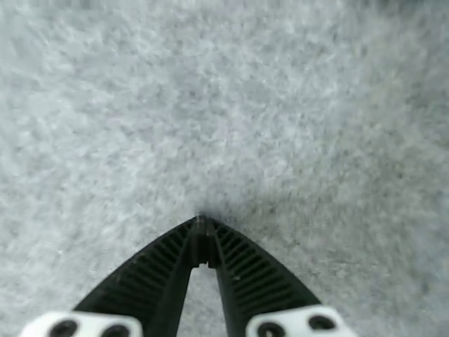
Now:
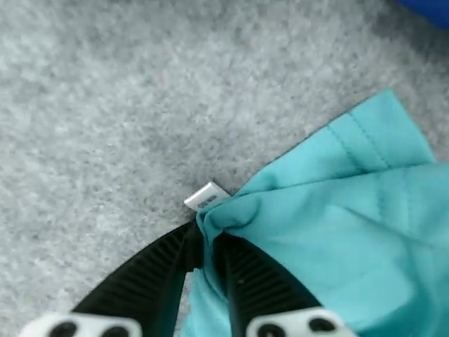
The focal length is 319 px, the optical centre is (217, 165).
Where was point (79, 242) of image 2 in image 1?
[312, 218]
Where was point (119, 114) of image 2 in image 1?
[389, 70]
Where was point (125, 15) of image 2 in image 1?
out of view
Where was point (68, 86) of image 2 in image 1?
[347, 46]
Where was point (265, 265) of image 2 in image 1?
on the gripper
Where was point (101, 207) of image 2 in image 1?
[345, 175]
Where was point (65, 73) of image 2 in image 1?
[348, 33]
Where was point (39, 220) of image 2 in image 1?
[279, 193]
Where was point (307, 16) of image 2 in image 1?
out of view
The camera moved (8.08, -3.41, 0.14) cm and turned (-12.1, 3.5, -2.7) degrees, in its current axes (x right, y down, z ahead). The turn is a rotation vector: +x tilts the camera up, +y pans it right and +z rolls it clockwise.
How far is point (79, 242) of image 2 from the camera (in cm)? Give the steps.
Match in image 1: (312, 218)
Lens distortion: small
With the camera's turn undone = (312, 218) rotated by (12.1, -3.5, 2.7) degrees = (289, 154)
Parallax in x = 289 − 79 = 210 px
Pixels from centre = 289 − 217 = 72 px
Depth = (focal length × move right − pixels from centre × move ahead) ÷ parallax = (319 × 8.08 − 72 × 0.14) ÷ 210 = (2577.52 − 10.08) ÷ 210 = 2567.44 ÷ 210 = 12.2 cm
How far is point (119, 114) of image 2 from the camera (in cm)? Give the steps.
Match in image 1: (389, 70)
Lens distortion: small
With the camera's turn undone = (389, 70) rotated by (12.1, -3.5, 2.7) degrees = (384, 4)
Parallax in x = 384 − 119 = 265 px
Pixels from centre = 384 − 217 = 167 px
Depth = (focal length × move right − pixels from centre × move ahead) ÷ parallax = (319 × 8.08 − 167 × 0.14) ÷ 265 = (2577.52 − 23.38) ÷ 265 = 2554.14 ÷ 265 = 9.6 cm
